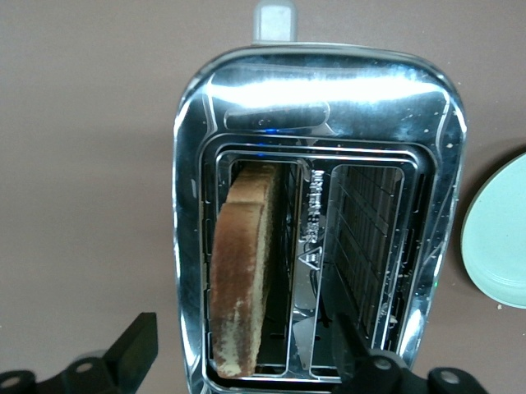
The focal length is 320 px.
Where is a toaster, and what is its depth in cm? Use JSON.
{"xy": [362, 125], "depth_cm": 15.4}
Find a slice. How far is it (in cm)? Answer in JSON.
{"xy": [242, 262], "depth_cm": 13.2}
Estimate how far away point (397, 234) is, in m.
0.175
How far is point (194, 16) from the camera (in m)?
0.304
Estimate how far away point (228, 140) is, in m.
0.157
